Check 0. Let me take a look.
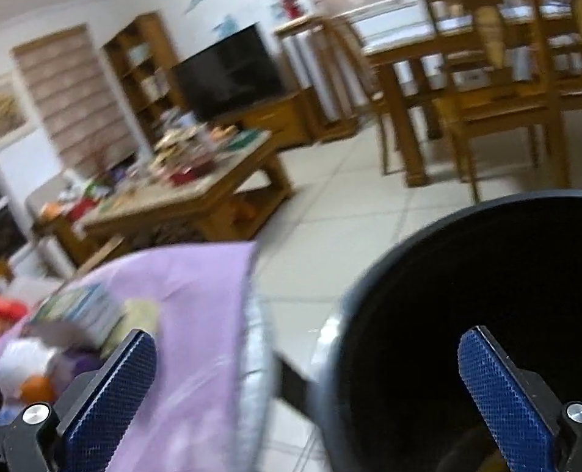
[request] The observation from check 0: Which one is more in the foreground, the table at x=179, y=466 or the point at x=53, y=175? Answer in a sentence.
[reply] It's the table at x=179, y=466.
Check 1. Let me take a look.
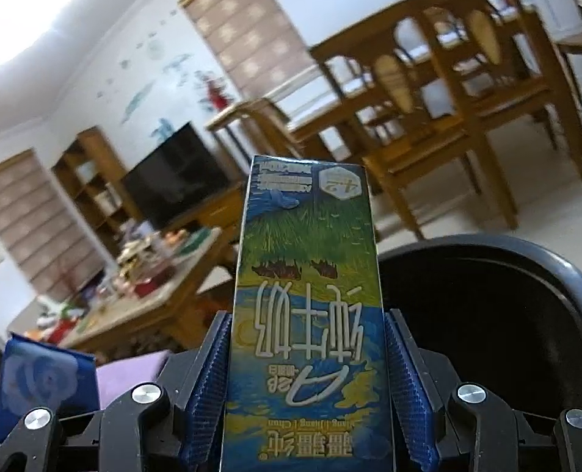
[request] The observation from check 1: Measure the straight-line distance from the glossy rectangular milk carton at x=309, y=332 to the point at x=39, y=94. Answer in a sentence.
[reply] It's about 4.87 m.
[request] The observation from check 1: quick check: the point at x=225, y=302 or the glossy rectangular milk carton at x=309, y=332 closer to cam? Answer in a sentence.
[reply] The glossy rectangular milk carton at x=309, y=332 is nearer the lens.
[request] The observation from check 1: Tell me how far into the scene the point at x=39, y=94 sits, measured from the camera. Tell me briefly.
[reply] About 3.54 m from the camera.
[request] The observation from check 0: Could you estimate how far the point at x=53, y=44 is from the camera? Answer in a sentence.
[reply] I'd say 3.30 m.
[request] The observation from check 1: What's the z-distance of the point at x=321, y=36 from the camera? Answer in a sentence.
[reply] The point at x=321, y=36 sits about 3.09 m away.
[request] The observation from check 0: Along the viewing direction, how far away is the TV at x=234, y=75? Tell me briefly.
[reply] Looks like 3.43 m.
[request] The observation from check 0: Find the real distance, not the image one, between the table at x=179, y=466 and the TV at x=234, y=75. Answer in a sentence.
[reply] I get 3.70 m.
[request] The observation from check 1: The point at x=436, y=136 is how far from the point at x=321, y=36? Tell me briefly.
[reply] 2.28 m
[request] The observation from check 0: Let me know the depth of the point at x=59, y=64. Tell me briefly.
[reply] 3.40 m.
